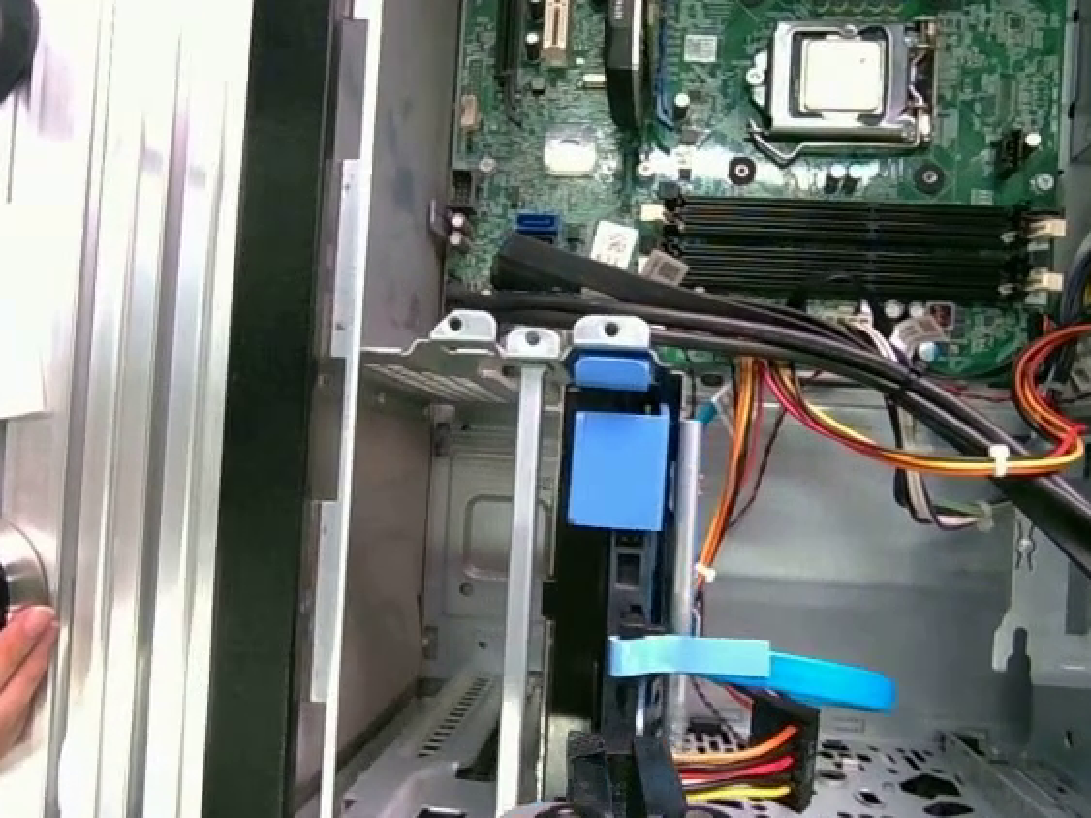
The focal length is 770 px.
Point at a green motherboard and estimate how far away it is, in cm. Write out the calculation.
Location: (541, 148)
Opposite edges: (456, 138), (1059, 138)
Size in the image = 1059 − 456 = 603 px
Real size ≈ 24.5 cm
Distance = focal length × real size ÷ size in the image = 770 × 24.5 ÷ 603 = 31.3 cm
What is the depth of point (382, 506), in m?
0.27
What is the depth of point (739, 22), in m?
0.32
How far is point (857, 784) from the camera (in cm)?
27.0
